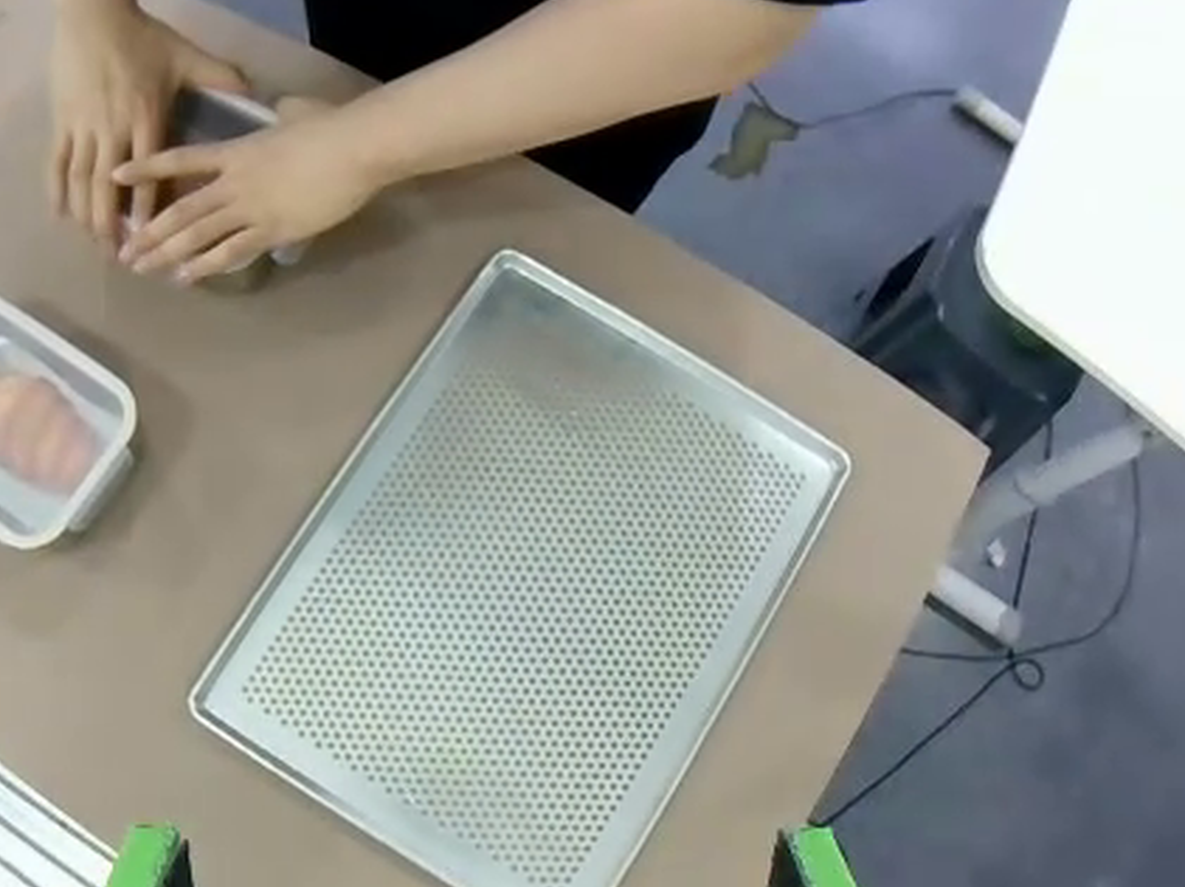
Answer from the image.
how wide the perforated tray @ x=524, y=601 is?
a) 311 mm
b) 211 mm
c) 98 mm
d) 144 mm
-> a
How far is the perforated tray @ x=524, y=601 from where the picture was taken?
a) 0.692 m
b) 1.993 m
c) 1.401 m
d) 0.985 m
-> a
